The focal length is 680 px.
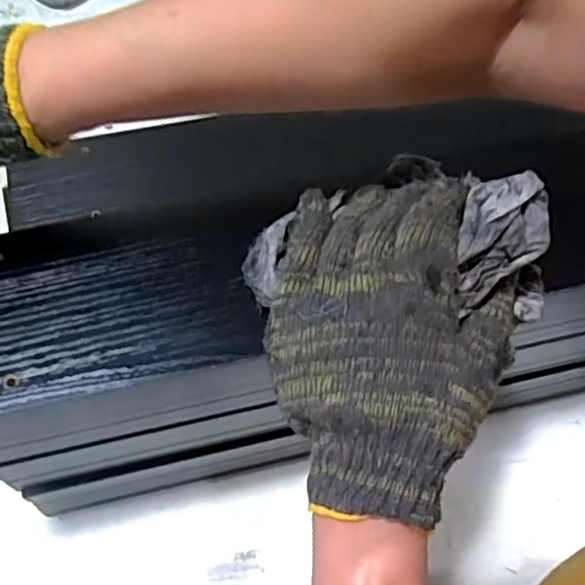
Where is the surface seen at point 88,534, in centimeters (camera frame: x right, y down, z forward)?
(-14.6, 17.4, 47.1)

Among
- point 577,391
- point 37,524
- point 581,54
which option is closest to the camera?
point 581,54

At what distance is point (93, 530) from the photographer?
473mm

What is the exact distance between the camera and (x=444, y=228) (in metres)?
0.291

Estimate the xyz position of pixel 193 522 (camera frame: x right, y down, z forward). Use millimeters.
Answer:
(-71, 166, 478)

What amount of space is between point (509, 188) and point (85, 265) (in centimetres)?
20.2

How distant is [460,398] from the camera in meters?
0.285

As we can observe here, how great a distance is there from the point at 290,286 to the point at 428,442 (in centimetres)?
9.2

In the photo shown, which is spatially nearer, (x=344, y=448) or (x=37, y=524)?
(x=344, y=448)

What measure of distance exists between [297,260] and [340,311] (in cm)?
4.0

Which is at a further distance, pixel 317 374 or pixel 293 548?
pixel 293 548

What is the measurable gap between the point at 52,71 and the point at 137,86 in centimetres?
3.3

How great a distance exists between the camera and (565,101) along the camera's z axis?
11.41 inches

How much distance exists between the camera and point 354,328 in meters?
0.285

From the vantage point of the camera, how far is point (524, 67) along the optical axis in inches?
11.29

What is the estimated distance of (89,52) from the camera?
0.884 feet

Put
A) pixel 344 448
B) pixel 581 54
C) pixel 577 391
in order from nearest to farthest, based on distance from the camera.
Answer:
1. pixel 581 54
2. pixel 344 448
3. pixel 577 391

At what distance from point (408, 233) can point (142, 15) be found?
13.6 centimetres

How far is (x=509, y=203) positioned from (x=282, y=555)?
30.4 centimetres

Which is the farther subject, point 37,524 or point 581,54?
point 37,524

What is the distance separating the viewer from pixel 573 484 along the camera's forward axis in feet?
1.679

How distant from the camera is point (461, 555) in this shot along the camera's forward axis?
0.477 m

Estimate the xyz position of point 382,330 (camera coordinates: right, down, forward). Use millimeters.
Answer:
(37, 16, 279)
